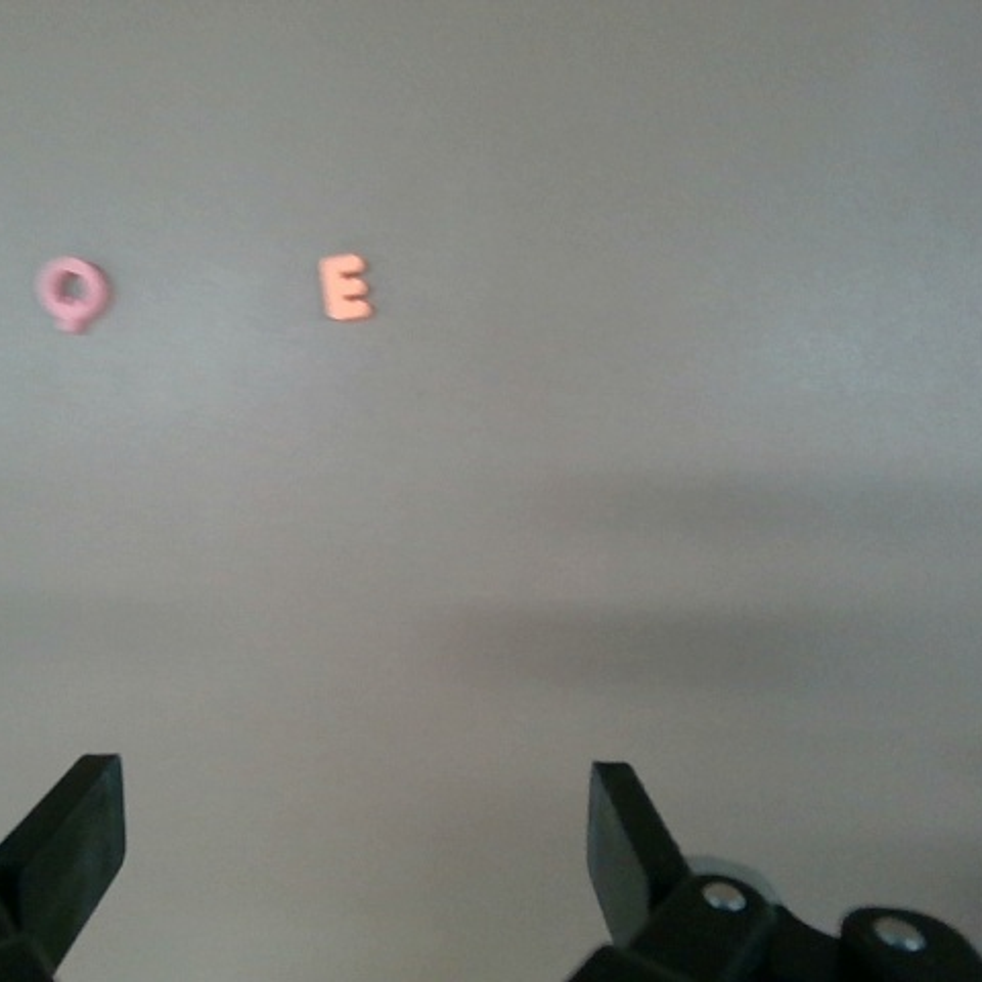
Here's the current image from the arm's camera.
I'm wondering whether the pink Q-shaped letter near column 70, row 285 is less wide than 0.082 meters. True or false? True
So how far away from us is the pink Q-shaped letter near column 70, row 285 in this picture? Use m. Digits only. 0.411
